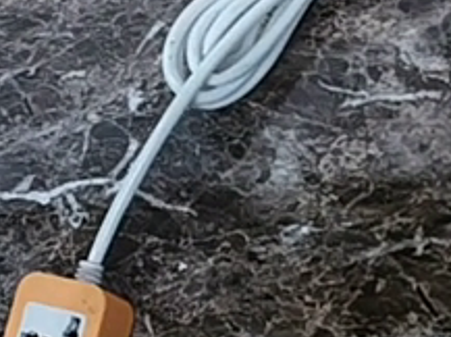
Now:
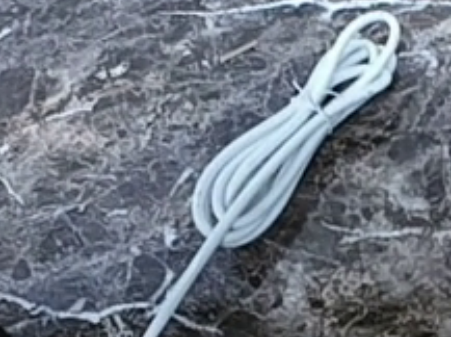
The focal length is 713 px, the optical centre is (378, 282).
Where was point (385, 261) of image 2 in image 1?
[396, 128]
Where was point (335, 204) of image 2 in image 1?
[335, 62]
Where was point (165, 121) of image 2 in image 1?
out of view
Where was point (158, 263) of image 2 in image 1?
[121, 131]
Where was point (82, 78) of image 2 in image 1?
out of view
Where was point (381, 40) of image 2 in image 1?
out of view
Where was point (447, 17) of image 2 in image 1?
out of view
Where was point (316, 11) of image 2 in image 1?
out of view
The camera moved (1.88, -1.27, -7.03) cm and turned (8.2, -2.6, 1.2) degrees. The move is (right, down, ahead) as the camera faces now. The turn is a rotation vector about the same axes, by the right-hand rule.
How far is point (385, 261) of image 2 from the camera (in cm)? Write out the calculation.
Match in image 1: (396, 128)
Lens distortion: small
Corrected for the turn = (396, 128) rotated by (-8.2, 2.6, -1.2) degrees = (426, 231)
Disparity in x = 426 - 385 = 41 px
Pixels from centre = 426 - 378 = 48 px
Depth = (focal length * move right - pixels from centre * move ahead) / disparity = (713 * 1.88 - 48 * (-7.03)) / 41 = (1340.44 - (-337.44)) / 41 = 1677.88 / 41 = 40.9 cm
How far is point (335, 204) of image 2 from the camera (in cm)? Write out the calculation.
Match in image 1: (335, 62)
Lens distortion: too large to triangulate
Depth by eye: about 43.1 cm
